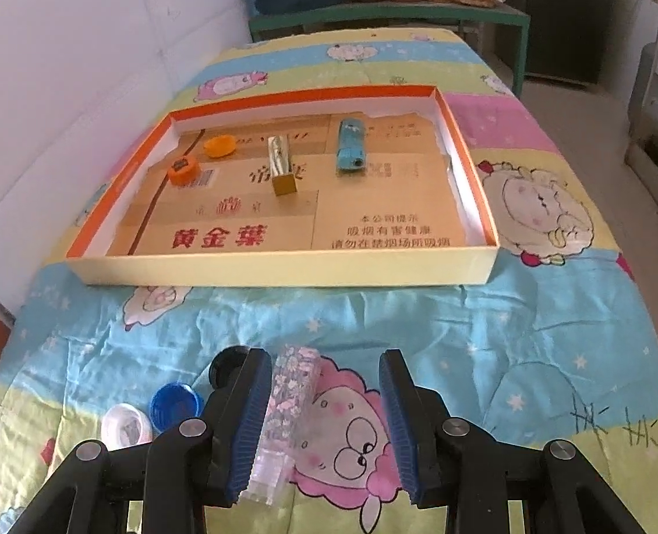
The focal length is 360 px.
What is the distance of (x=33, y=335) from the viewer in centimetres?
21.7

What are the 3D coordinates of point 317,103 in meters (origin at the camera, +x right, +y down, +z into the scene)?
(-0.012, -0.171, 0.349)

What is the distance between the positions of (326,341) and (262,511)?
0.097 metres

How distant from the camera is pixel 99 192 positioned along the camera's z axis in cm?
33.3

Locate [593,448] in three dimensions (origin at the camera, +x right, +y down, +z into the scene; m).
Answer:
(0.137, 0.094, 0.131)

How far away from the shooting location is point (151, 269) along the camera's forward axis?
216mm

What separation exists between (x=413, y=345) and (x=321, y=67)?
45.0cm

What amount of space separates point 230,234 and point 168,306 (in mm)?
71

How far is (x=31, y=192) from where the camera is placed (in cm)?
26.0

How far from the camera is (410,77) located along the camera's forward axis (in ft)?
1.381

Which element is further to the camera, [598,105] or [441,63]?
[598,105]

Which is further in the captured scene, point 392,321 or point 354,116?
point 354,116

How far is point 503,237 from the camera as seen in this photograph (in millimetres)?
227

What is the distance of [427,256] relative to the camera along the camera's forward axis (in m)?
0.188

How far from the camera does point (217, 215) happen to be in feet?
0.884

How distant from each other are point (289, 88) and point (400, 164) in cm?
24.1

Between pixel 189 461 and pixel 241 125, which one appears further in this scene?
pixel 241 125
